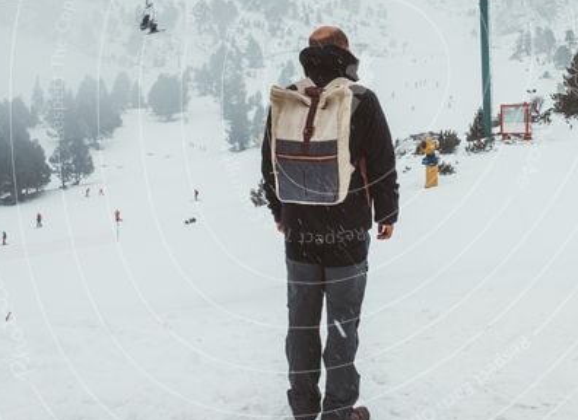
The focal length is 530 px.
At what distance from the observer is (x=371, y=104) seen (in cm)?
254

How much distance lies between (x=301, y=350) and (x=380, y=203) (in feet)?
2.65

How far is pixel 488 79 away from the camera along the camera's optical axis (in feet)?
52.1

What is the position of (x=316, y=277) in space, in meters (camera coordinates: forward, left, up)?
(2.68, -0.15, -0.32)

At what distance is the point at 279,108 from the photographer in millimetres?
2540

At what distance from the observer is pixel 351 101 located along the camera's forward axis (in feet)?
7.86

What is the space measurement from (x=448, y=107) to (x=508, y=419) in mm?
60862

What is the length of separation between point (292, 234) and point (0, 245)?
30.5 metres

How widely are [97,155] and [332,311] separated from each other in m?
73.9

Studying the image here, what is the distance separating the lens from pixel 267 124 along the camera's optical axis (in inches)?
102

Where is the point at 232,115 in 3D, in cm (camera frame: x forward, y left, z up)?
(7205, 723, 1284)

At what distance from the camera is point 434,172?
12.3 metres

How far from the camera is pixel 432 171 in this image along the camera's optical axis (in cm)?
1223

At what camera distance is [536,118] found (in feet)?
56.4

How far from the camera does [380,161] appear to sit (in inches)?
100

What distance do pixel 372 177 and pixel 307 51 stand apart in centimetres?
69

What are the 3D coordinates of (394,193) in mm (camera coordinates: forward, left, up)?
(2568, -525, 85)

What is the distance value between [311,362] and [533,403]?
108 centimetres

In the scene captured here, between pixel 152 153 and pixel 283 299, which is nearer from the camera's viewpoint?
pixel 283 299
